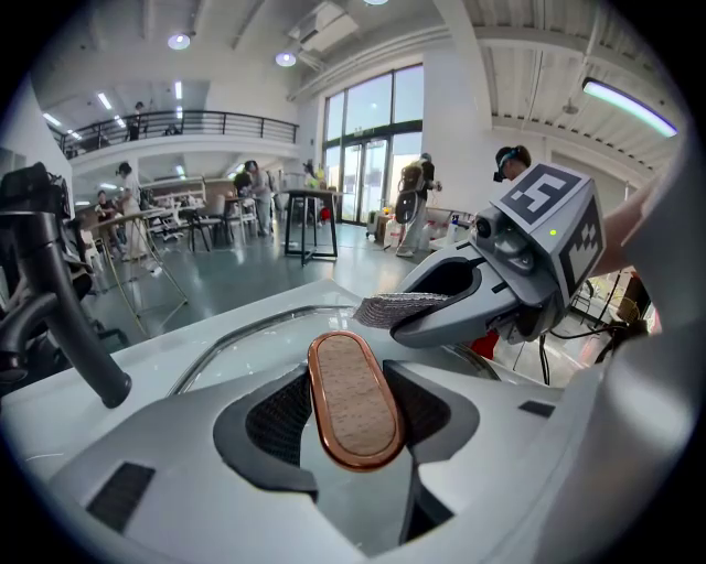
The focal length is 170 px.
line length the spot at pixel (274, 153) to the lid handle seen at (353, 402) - 662 cm.
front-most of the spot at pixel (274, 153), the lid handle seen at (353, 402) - The lid handle seen at (353, 402).
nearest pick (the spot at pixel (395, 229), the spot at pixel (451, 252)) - The spot at pixel (451, 252).
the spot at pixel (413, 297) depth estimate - 12 cm.
